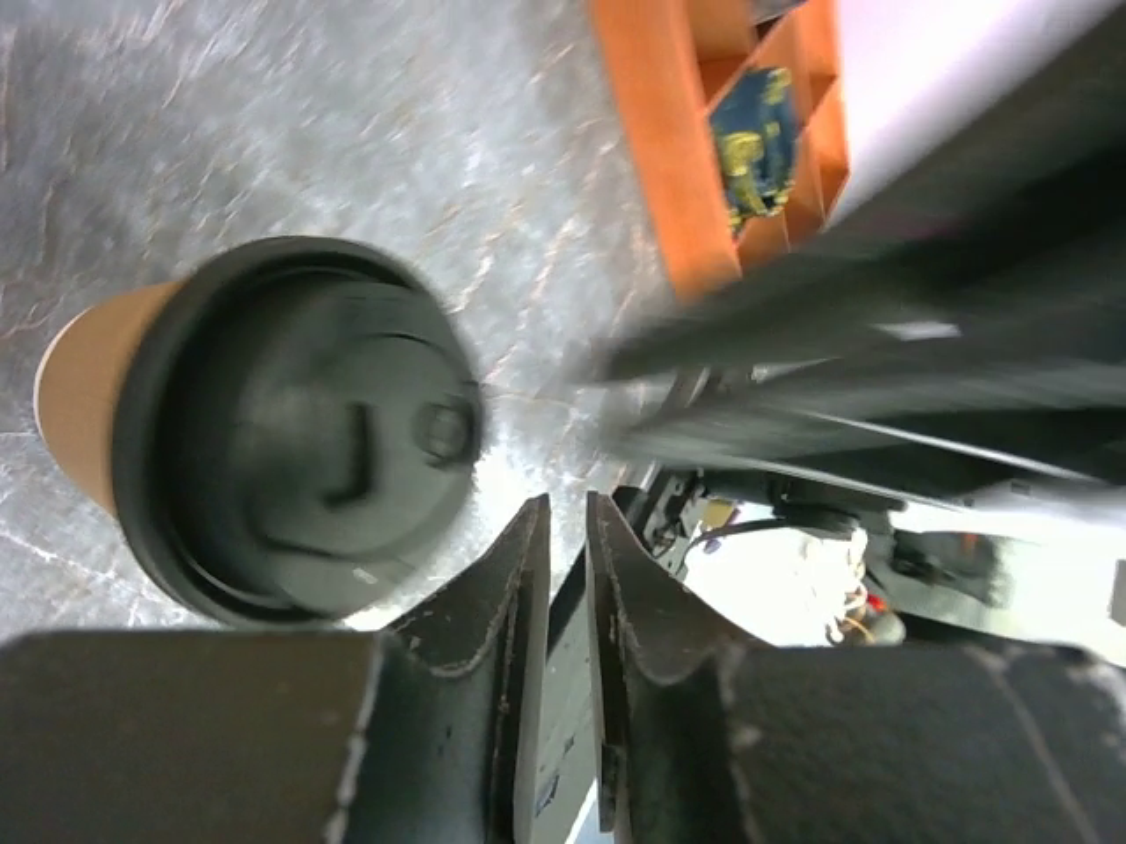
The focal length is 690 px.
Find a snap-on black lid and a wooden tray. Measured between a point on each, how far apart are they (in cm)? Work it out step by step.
Snap-on black lid: at (299, 422), depth: about 13.2 cm
Wooden tray: at (674, 53), depth: about 35.2 cm
Difference across the image: about 21.7 cm
Depth difference = 35.2 - 13.2 = 22.0 cm
Distance = sqrt(difference across the image^2 + depth difference^2) = sqrt(21.7^2 + 22.0^2) = 30.9 cm
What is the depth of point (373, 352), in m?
0.145
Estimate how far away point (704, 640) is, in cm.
7.7
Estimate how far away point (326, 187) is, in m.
0.247
